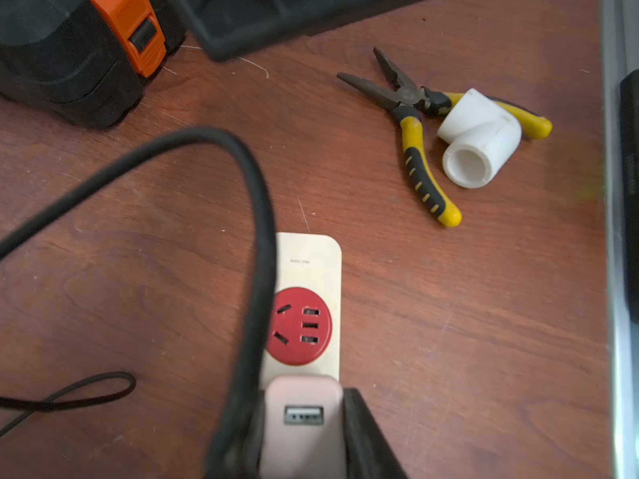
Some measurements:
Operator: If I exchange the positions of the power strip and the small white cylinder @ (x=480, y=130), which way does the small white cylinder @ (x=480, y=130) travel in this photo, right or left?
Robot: left
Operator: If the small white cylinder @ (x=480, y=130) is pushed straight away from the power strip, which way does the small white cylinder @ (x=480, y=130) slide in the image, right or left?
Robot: right
